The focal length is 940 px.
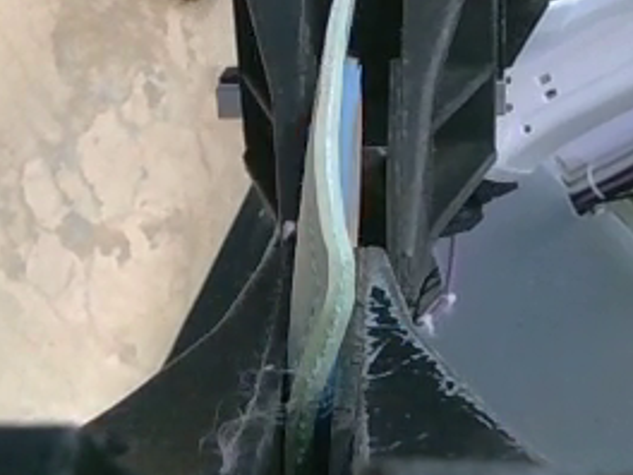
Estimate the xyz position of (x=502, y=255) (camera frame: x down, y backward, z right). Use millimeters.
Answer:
(16, -855, 171)

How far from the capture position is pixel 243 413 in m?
0.084

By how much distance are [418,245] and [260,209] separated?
19.55 inches

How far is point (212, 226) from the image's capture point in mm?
639

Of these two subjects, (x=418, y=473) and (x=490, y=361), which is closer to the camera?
(x=418, y=473)

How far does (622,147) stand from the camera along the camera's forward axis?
3.175 ft

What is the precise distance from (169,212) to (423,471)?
0.591m

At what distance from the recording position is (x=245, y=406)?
0.283ft

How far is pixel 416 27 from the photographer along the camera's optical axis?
19.1 cm

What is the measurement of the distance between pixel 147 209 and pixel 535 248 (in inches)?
17.02

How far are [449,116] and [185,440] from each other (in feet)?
0.491

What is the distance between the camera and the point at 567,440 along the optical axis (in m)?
0.812

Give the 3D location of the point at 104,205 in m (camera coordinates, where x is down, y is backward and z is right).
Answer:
(-0.021, -0.585, -0.129)

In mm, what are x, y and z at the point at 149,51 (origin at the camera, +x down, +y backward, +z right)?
(-131, -657, -117)

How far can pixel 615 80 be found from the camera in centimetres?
53.1

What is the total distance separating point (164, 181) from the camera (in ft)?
2.050

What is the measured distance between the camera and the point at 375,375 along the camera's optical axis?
90 mm

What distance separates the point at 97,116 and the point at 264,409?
1.788 ft

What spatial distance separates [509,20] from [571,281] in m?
0.608
